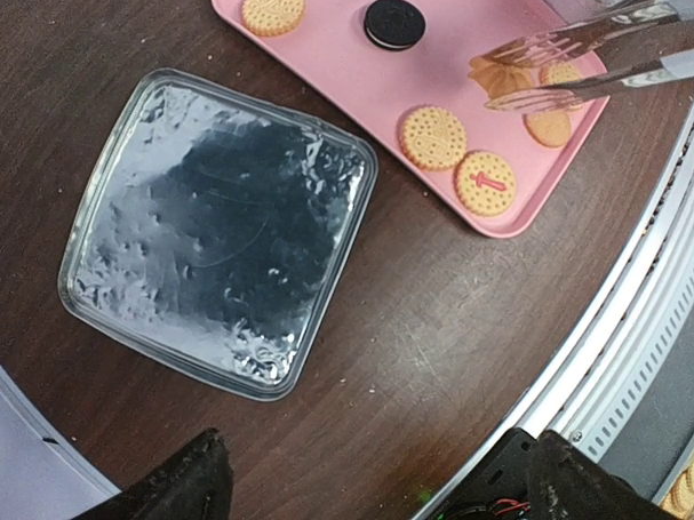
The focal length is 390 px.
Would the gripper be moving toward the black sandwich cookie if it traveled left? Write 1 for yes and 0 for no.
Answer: 0
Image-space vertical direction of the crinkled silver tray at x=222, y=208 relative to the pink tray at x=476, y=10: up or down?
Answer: Down.
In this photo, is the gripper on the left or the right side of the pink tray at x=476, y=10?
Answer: Left.
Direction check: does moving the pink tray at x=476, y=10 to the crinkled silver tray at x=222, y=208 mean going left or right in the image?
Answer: Left.
